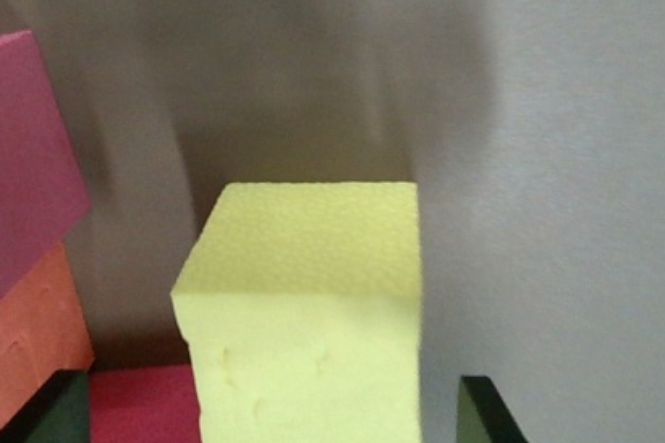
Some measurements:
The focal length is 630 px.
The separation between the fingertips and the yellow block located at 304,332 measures 3 centimetres.
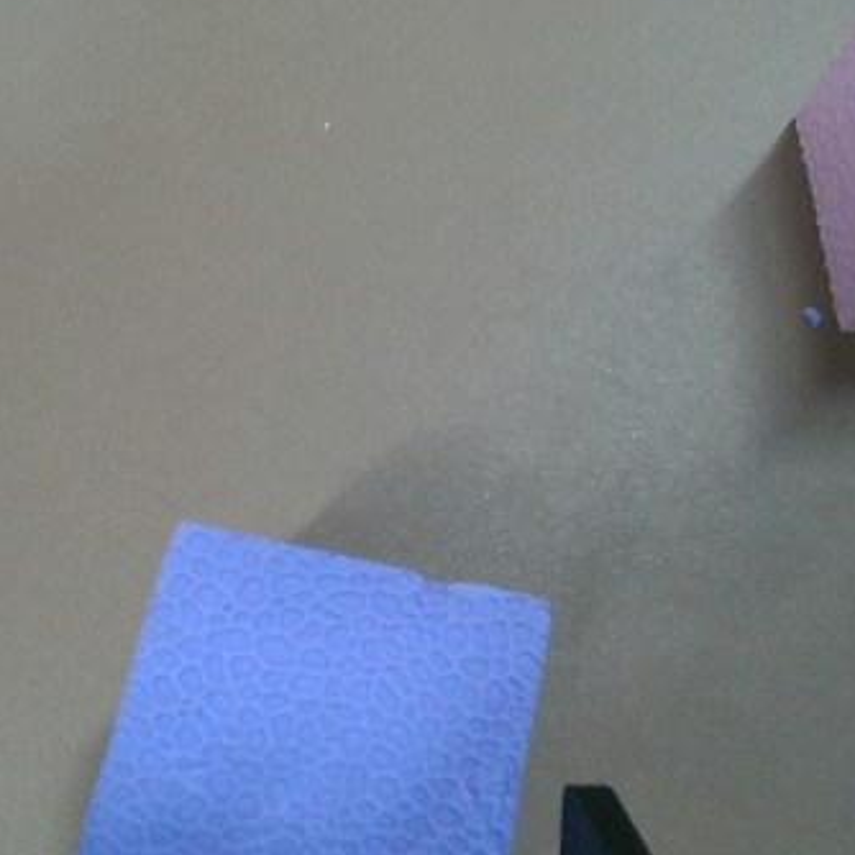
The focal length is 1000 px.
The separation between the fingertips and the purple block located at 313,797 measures 3 centimetres.
